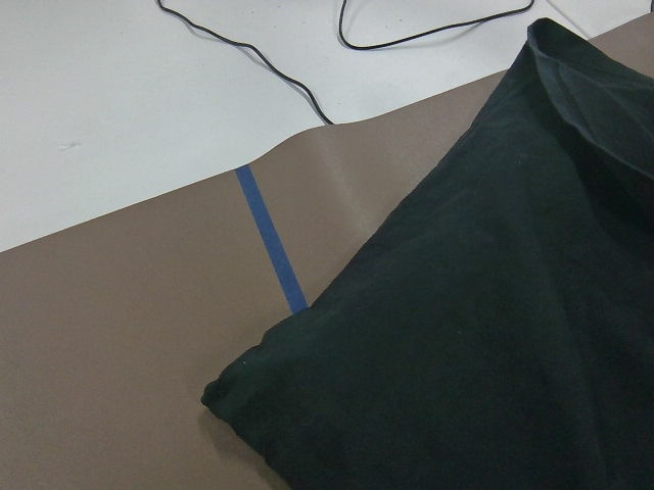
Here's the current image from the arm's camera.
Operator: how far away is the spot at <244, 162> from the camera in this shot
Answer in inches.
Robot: 18.4 in
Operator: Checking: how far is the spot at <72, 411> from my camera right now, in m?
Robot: 0.256 m
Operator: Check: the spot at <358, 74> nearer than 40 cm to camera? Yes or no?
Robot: no
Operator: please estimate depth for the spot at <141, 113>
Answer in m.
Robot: 0.512 m
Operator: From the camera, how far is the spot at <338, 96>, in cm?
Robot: 50.5 cm
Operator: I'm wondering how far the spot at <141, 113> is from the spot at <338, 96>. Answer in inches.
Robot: 8.4 in
